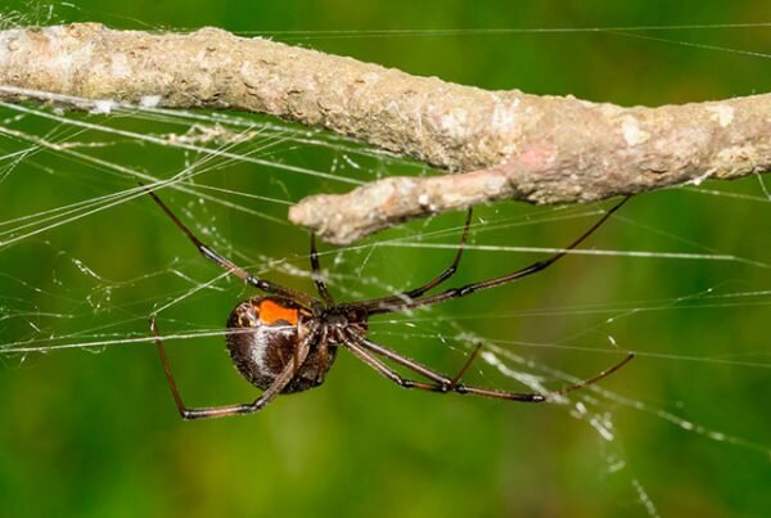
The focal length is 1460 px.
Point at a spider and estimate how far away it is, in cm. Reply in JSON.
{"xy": [323, 327], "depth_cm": 11.0}
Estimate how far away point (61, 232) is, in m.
0.119
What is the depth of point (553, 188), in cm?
7.3
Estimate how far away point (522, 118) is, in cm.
7.4
